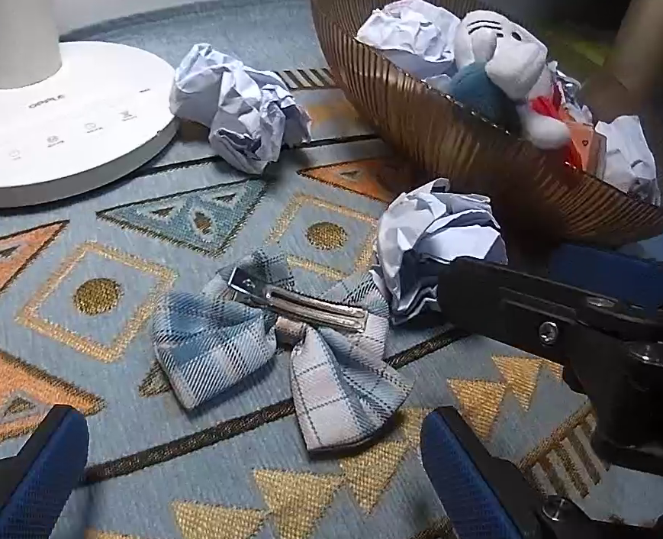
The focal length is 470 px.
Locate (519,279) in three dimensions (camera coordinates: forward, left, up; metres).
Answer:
(0.110, -0.047, -0.002)

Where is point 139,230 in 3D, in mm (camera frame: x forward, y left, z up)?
(181, 79, 16)

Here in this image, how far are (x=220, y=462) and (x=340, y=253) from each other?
0.103 metres

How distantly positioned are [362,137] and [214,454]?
0.200 metres

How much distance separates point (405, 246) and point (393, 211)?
0.89 inches

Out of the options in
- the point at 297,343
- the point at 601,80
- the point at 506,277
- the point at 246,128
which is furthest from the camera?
the point at 601,80

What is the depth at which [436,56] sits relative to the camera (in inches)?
7.29

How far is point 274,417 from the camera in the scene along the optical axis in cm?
14.4

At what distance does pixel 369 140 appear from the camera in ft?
0.887

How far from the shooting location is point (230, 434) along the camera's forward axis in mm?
136

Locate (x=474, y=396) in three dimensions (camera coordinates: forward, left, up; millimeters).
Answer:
(170, -56, -48)

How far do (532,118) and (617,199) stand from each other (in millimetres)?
49

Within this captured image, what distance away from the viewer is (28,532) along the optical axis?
0.213 feet

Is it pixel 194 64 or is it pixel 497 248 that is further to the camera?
pixel 194 64

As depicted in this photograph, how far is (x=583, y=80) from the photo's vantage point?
1.078ft

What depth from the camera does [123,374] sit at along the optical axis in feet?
0.456

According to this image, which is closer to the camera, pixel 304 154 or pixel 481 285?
pixel 481 285

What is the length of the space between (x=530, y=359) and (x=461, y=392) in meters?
0.044

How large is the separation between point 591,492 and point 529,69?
15.9cm

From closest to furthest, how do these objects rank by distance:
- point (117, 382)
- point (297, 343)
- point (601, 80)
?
point (117, 382) → point (297, 343) → point (601, 80)

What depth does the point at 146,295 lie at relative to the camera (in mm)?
162

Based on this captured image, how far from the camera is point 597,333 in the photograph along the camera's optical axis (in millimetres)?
81

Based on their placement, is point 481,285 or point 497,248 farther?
point 497,248
